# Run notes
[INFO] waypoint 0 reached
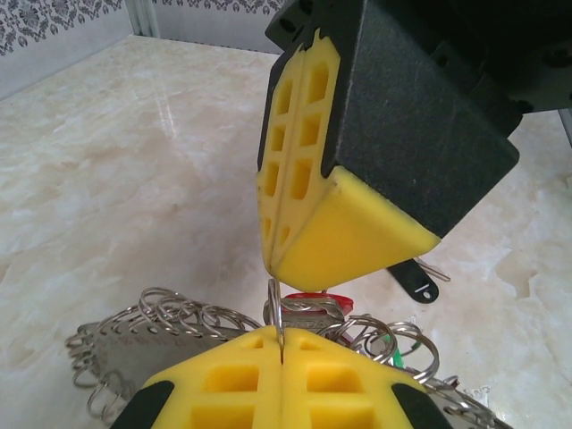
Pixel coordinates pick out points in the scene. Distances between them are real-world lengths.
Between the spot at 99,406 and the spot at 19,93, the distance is 485 mm.
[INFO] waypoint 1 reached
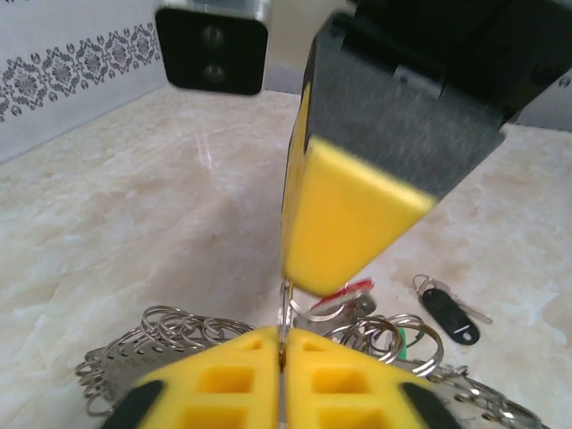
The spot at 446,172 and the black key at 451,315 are 203 mm apart.
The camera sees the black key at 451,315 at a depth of 253 mm.
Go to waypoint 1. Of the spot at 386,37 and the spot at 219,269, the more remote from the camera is the spot at 219,269.
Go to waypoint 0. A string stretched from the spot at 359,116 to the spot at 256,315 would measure 198 mm.
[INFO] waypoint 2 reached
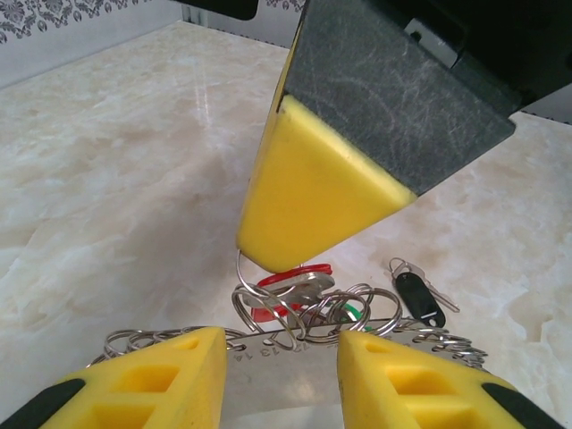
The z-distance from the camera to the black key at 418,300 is 258 mm.
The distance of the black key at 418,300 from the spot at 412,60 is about 216 mm.
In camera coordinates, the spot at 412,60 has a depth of 78 mm.
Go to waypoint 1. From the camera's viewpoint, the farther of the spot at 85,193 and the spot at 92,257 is the spot at 85,193.
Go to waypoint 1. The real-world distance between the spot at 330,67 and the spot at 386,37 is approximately 27 mm.
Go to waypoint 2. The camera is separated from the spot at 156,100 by 454 mm.
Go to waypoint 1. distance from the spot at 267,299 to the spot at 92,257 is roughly 169 mm
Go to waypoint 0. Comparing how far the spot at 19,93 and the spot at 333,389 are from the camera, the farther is the spot at 19,93.
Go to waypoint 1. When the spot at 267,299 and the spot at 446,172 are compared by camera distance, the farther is the spot at 267,299.
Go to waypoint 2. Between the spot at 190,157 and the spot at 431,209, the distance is 249 mm.
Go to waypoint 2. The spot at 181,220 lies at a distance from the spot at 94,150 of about 146 mm.
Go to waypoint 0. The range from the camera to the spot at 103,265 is 276 mm.
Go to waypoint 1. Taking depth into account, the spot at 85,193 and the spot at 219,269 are 210 mm apart.
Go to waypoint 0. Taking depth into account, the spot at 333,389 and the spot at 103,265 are 252 mm apart.
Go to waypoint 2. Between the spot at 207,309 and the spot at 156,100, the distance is 317 mm.
